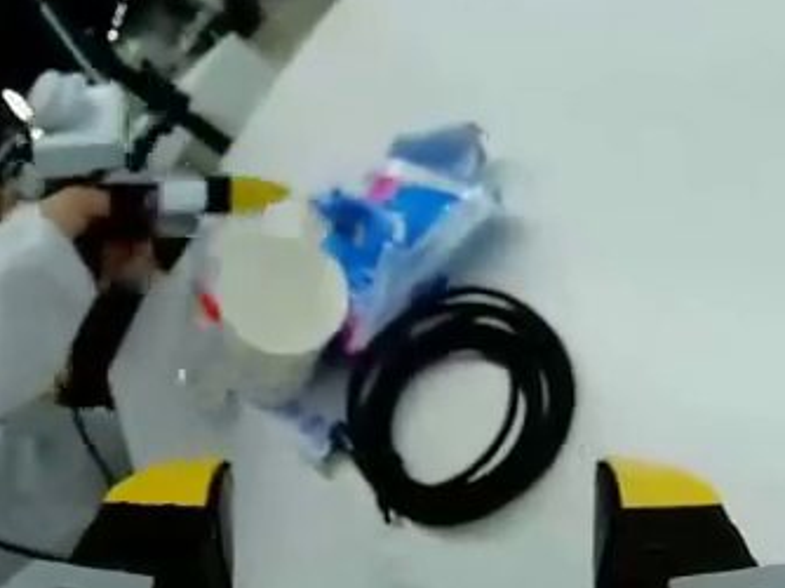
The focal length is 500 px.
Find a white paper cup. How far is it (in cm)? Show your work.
Location: (283, 292)
Edge pixels: (222, 316), (344, 316)
Size in the image = 344 - 222 = 122 px
True size ≈ 6.0 cm
Depth = focal length * true size / size in the image = 500 * 6.0 / 122 = 24.6 cm
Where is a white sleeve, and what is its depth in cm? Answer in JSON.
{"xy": [22, 292], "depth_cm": 23.7}
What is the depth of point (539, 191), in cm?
26.1
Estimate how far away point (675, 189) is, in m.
0.201
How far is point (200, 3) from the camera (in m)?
4.426
